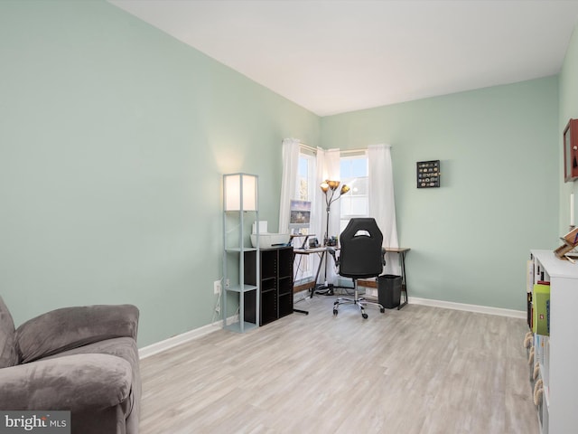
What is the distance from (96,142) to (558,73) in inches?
188

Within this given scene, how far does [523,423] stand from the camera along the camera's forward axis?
2012 mm

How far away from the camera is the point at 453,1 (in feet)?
8.74

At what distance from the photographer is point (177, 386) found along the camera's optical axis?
7.98 ft

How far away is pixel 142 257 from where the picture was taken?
2947mm

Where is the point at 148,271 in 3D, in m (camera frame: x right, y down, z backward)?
(-1.19, 0.46, -3.00)

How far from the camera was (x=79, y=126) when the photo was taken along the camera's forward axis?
2531 mm

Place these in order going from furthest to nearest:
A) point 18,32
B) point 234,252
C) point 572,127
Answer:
point 234,252
point 572,127
point 18,32

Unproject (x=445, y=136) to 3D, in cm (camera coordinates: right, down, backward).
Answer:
(207, -107, -466)

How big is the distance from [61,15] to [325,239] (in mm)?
3853

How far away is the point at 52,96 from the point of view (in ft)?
7.84

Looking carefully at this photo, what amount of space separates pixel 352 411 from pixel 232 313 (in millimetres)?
2046

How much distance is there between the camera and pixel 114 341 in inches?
76.1

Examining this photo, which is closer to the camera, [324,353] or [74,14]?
[74,14]

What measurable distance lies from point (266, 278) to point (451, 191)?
266 cm

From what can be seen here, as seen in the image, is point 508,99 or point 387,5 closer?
point 387,5

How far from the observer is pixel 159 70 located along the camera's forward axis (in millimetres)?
3109

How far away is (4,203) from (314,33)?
2.69 metres

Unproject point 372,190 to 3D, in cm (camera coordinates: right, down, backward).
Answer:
(120, -38, -508)

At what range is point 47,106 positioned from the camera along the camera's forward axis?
2363 mm

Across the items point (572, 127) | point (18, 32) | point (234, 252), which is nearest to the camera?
point (18, 32)

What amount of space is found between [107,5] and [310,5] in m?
1.56

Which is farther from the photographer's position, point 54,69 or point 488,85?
point 488,85
